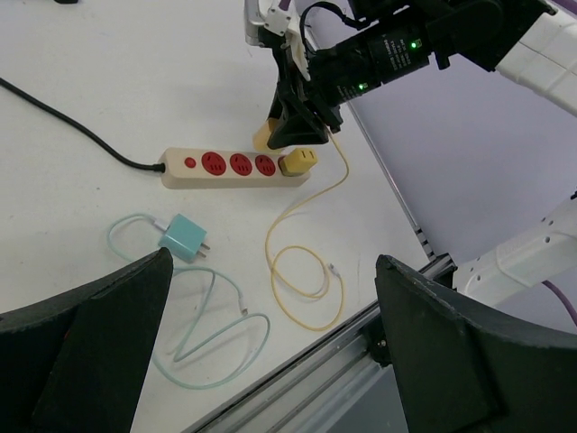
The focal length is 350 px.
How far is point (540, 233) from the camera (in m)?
0.41
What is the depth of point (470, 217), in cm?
78.0
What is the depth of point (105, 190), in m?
0.41
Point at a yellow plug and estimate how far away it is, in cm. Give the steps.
Location: (299, 161)
Endpoints: (283, 173), (314, 150)
Apparent size = √((314 − 283)² + (173 − 150)²) = 39 px
Real size ≈ 6.0 cm
Distance from the camera = focal length × real size ÷ apparent size = 350 × 6.0 ÷ 39 = 53.8 cm
